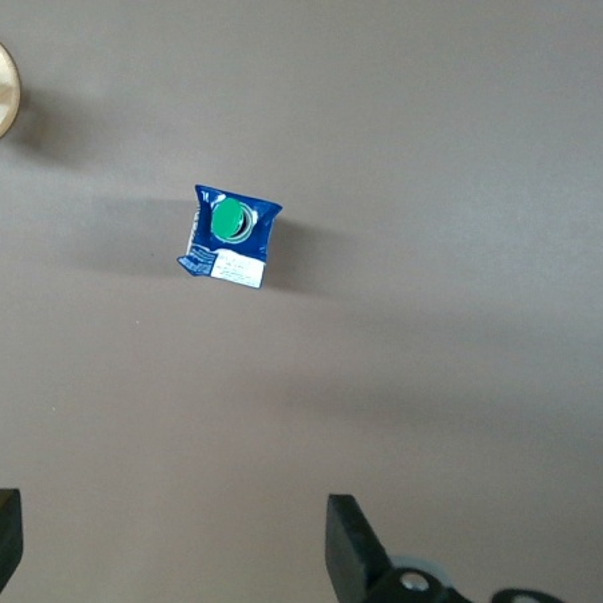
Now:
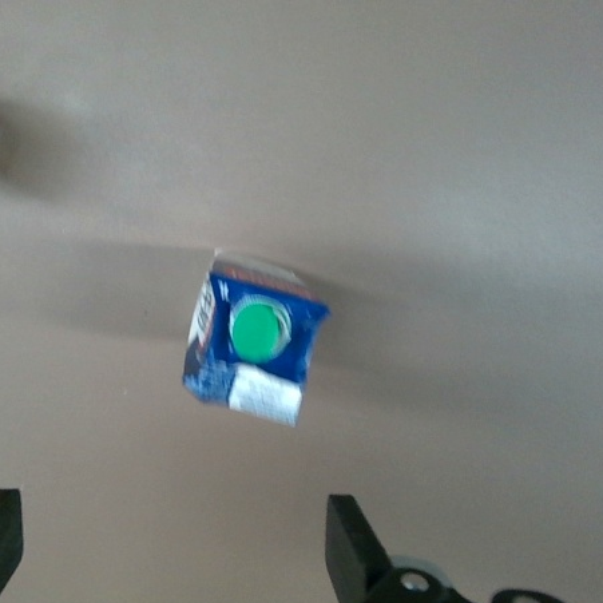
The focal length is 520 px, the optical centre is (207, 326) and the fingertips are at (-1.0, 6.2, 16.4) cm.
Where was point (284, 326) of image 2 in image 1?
[249, 219]
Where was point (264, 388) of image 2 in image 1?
[236, 263]
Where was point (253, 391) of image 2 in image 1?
[229, 265]
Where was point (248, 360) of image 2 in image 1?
[224, 242]
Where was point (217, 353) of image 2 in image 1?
[202, 241]
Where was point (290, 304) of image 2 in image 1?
[254, 204]
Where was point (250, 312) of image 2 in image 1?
[224, 207]
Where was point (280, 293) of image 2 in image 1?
[246, 197]
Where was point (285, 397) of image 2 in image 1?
[252, 269]
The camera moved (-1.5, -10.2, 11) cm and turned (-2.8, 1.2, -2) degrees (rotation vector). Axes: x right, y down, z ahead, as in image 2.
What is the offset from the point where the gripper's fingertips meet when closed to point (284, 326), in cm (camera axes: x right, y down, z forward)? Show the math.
Same point in image 1: (249, 219)
Lens distortion: small
With the camera's turn undone = (249, 219) rotated by (2.8, -1.2, 2) degrees = (243, 194)
Parallax in y = 194 - 326 = -132 px
Pixels from centre = 194 - 326 = -132 px
Depth = (focal length * move down - pixels from centre * move ahead) / parallax = (520 * (-10.2) - (-132) * 11) / (-132) = (-5304 - (-1452)) / (-132) = -3852 / (-132) = 29.2 cm
Right of the camera = (x - centre x) * depth / focal length = (284 - 207) * 29.2 / 520 = 4.3 cm
Down from the camera = (y - centre y) * depth / focal length = (326 - 326) * 29.2 / 520 = 0.0 cm
Offset = (right, down, depth) - fingertips = (4.3, 0.0, 29.2) - (-1.0, 6.2, 16.4) = (5.3, -6.2, 12.8) cm
If I closed now, would that point be between the fingertips? no
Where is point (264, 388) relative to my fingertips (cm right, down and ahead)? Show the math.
Same point in image 1: (236, 263)
Lens distortion: small
With the camera's turn undone = (236, 263) rotated by (2.8, -1.2, 2) degrees = (228, 238)
Parallax in y = 238 - 388 = -150 px
Pixels from centre = 238 - 326 = -88 px
Depth = (focal length * move down - pixels from centre * move ahead) / parallax = (520 * (-10.2) - (-88) * 11) / (-150) = (-5304 - (-968)) / (-150) = -4336 / (-150) = 28.9 cm
Right of the camera = (x - centre x) * depth / focal length = (264 - 207) * 28.9 / 520 = 3.2 cm
Down from the camera = (y - centre y) * depth / focal length = (388 - 326) * 28.9 / 520 = 3.4 cm
Offset = (right, down, depth) - fingertips = (3.2, 3.4, 28.9) - (-1.0, 6.2, 16.4) = (4.2, -2.8, 12.5) cm
If I closed now, would that point be between the fingertips? no
